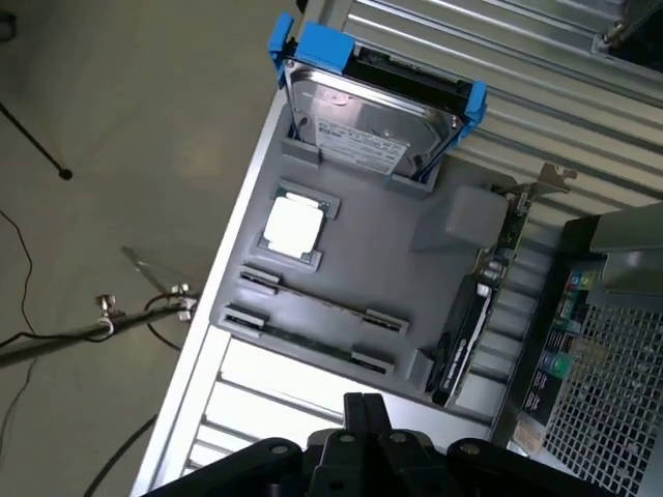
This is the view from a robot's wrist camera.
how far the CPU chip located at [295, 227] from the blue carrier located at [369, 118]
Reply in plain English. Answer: Around 12.9 cm, point to point.
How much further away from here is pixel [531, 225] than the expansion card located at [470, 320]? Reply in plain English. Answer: 8.7 cm, approximately.
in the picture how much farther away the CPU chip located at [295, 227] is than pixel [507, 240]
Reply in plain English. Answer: The CPU chip located at [295, 227] sits 6.1 cm further back.
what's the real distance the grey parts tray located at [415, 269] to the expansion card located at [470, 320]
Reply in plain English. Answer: It comes to 8.5 cm.
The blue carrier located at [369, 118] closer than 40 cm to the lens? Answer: Yep.
